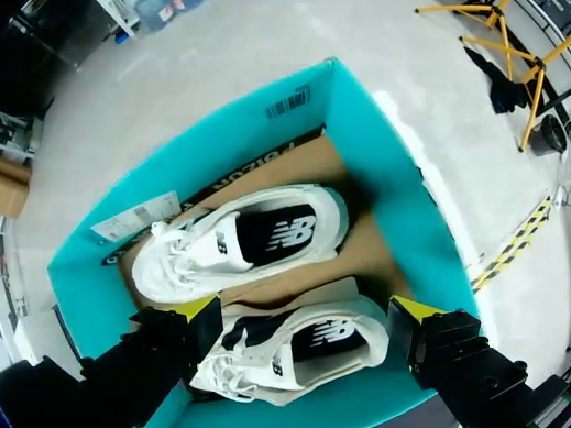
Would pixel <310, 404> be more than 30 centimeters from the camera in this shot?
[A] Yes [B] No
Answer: B
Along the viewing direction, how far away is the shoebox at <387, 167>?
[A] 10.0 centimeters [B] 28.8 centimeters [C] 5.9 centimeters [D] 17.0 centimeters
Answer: D
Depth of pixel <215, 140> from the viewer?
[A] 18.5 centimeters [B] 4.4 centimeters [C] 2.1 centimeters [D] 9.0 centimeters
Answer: A
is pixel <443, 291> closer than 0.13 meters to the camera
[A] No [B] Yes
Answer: A
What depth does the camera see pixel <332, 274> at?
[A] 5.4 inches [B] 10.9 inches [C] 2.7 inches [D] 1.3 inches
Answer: B
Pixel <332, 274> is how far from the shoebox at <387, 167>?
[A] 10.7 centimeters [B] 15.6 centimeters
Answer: B
